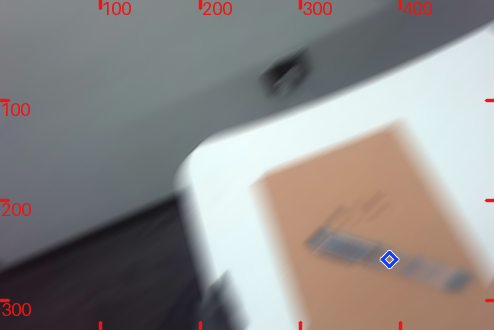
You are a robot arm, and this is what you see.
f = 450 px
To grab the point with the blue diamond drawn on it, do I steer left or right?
Right
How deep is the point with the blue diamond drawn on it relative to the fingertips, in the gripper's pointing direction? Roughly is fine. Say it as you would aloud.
Twenty-six centimetres
